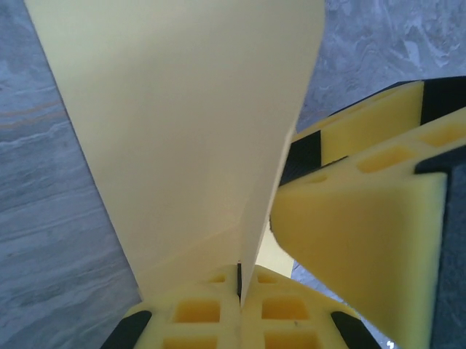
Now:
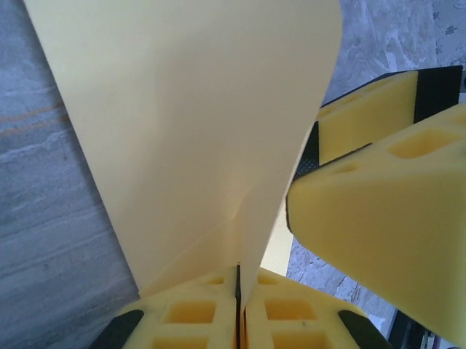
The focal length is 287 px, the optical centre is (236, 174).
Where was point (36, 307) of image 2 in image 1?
[41, 265]
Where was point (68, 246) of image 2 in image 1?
[68, 218]
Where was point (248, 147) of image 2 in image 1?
[241, 137]
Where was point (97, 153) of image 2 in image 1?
[93, 141]
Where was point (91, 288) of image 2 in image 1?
[87, 254]
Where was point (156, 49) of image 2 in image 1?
[147, 51]
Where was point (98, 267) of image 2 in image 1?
[94, 237]
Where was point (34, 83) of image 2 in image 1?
[39, 84]
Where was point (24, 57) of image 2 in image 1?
[31, 63]
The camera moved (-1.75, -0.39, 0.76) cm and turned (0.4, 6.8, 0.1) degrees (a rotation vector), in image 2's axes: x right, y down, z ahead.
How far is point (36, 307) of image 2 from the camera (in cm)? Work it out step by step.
Same point in image 1: (41, 265)
Lens distortion: small
Corrected for the turn = (41, 265) rotated by (-0.4, -6.8, -0.1) degrees = (-14, 276)
Parallax in x = -14 - 36 = -50 px
Pixels from centre = -14 - 236 = -250 px
Depth = (focal length * move right - pixels from centre * move ahead) / parallax = (287 * (-1.75) - (-250) * 0.76) / (-50) = (-502.25 - (-190)) / (-50) = -312.25 / (-50) = 6.2 cm
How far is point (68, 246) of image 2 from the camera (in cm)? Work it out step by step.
Same point in image 1: (68, 218)
Lens distortion: small
Corrected for the turn = (68, 218) rotated by (-0.4, -6.8, -0.1) degrees = (18, 224)
Parallax in x = 18 - 68 = -50 px
Pixels from centre = 18 - 236 = -218 px
Depth = (focal length * move right - pixels from centre * move ahead) / parallax = (287 * (-1.75) - (-218) * 0.76) / (-50) = (-502.25 - (-165.68)) / (-50) = -336.57 / (-50) = 6.7 cm
